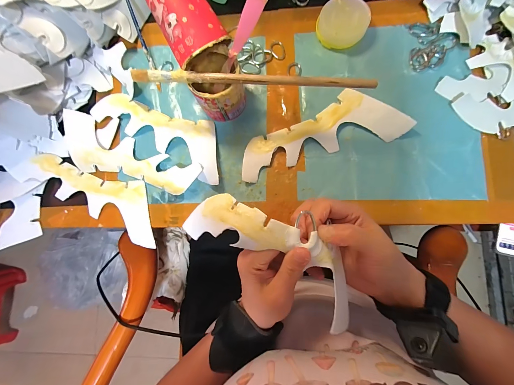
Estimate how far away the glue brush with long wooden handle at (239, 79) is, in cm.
24.3
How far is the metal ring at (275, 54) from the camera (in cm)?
32.2
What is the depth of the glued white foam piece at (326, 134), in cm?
30.2
